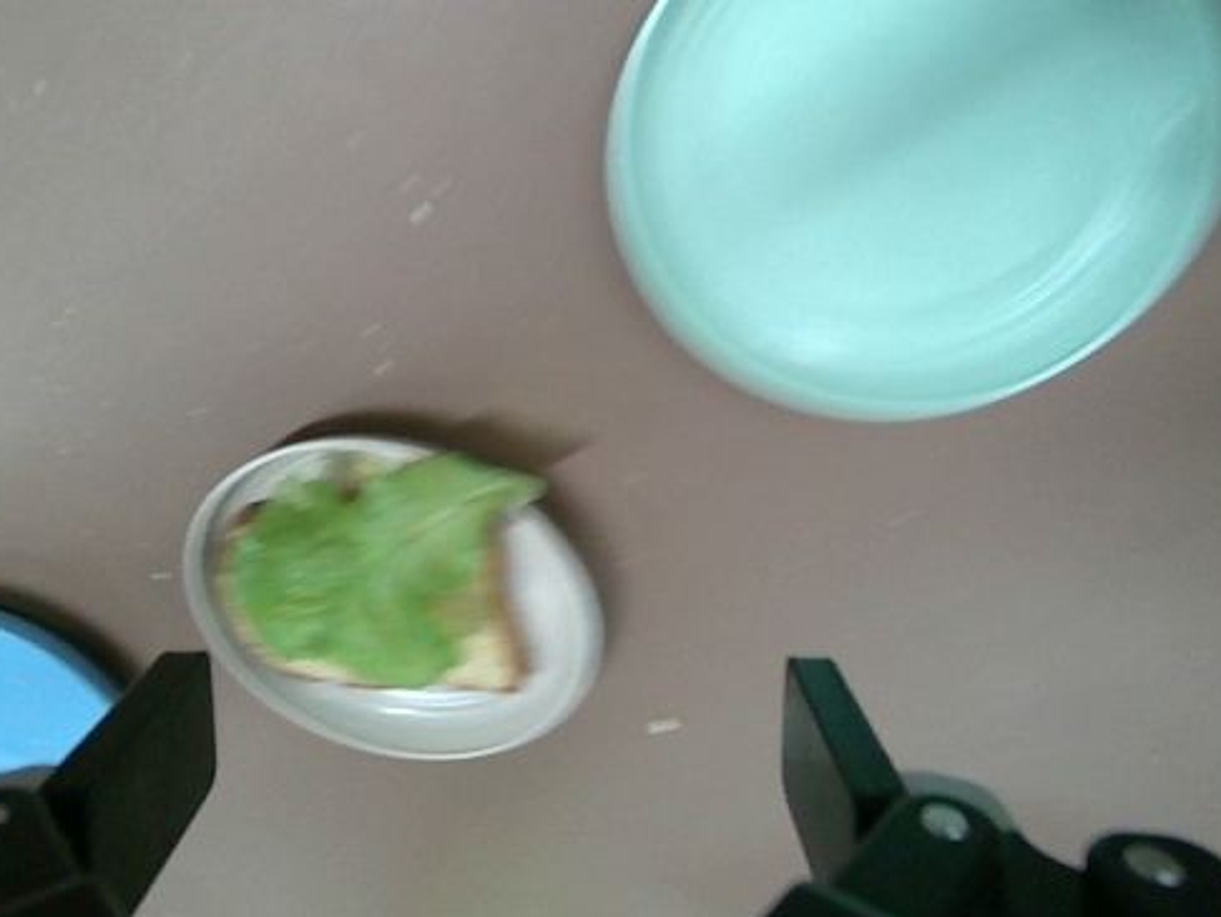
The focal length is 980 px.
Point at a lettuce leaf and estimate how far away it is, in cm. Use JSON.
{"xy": [347, 579], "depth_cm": 45.7}
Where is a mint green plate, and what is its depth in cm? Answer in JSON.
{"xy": [933, 106], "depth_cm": 33.6}
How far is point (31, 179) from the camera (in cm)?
41.4
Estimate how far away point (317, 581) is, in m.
0.460
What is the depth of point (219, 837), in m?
0.613
